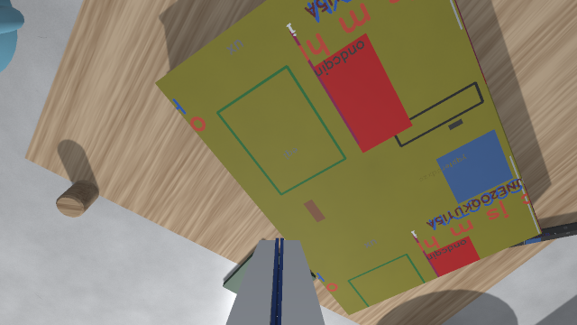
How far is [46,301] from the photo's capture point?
0.30 m

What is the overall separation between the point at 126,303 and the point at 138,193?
0.411 feet

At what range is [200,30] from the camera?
0.646 ft

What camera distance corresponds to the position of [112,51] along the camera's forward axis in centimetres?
20.2

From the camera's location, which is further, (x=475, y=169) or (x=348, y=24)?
(x=475, y=169)

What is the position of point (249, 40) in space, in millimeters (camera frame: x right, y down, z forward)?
(-21, -67, 179)

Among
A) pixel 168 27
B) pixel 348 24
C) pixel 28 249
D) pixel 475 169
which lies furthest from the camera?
pixel 28 249

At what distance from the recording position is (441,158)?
0.21 metres

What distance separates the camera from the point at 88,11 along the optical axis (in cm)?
19.2

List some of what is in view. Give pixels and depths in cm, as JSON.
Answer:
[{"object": "book", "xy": [361, 138], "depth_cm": 20.6}, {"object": "cylinder", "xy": [77, 199], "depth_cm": 22.5}, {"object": "pencil", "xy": [552, 234], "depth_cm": 25.8}]

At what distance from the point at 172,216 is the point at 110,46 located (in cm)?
12.8

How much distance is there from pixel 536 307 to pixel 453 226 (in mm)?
162

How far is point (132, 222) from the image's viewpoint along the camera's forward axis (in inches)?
10.28

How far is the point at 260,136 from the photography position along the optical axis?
20.5 centimetres

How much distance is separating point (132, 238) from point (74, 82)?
0.13 metres

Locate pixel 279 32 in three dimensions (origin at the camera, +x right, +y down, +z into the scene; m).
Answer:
(-0.005, -0.071, 0.177)

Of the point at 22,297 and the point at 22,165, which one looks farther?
the point at 22,297

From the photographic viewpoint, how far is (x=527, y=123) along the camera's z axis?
0.737 feet
